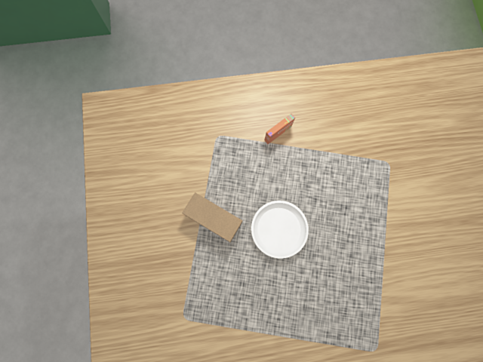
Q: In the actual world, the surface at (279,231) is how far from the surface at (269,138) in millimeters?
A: 216 mm
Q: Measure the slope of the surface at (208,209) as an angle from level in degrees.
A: 0 degrees
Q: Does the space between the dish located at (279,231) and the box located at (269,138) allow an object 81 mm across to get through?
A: yep
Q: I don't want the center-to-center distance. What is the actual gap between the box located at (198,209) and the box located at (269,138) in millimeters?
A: 194 mm
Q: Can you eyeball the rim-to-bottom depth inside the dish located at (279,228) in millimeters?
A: 15 mm
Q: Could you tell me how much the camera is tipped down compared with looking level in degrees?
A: 78 degrees
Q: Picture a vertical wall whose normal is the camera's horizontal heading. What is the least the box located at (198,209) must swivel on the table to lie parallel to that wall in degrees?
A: 31 degrees
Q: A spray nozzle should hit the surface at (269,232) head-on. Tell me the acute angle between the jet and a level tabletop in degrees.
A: 90 degrees
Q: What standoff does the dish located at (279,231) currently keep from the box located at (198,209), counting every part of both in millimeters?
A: 22 mm
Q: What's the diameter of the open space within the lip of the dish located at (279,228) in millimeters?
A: 120 mm
